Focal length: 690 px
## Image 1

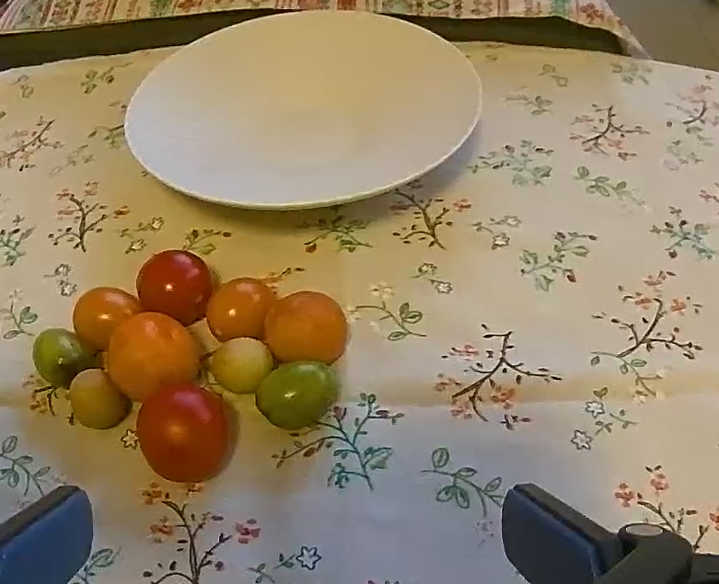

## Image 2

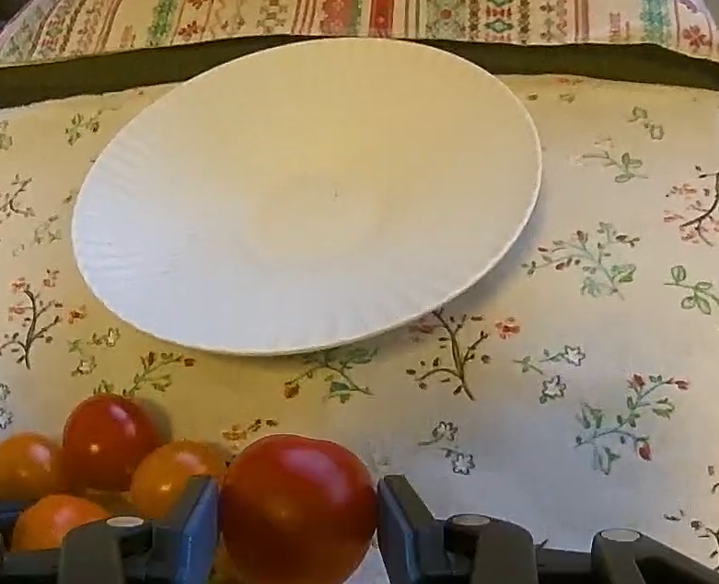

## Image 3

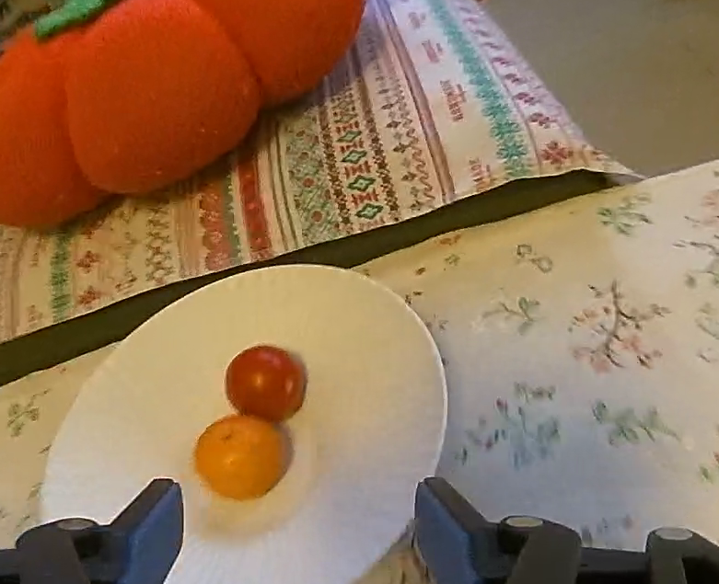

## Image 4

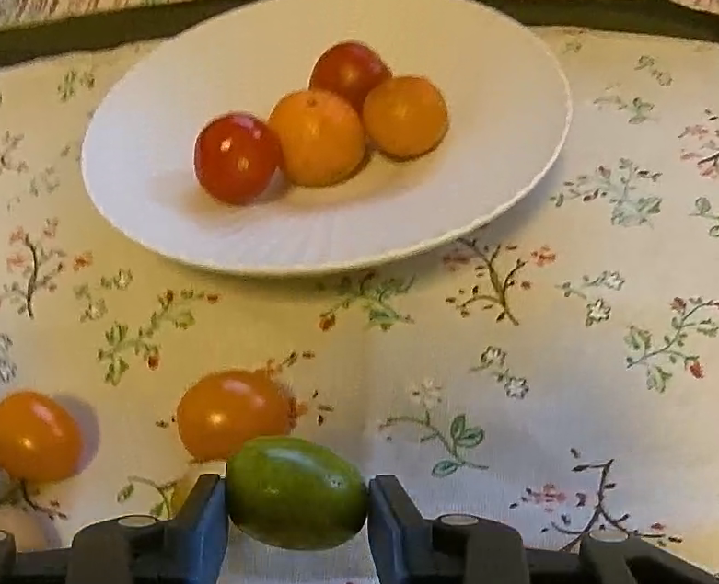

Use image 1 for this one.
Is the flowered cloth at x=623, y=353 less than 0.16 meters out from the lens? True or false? False.
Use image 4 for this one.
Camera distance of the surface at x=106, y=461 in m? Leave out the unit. 0.22
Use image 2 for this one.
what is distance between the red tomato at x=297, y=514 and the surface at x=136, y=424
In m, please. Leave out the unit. 0.13
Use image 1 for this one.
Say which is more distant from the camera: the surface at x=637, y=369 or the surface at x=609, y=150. surface at x=609, y=150
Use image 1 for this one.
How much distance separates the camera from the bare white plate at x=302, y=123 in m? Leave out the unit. 0.43
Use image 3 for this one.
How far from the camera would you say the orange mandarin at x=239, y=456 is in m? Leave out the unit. 0.31
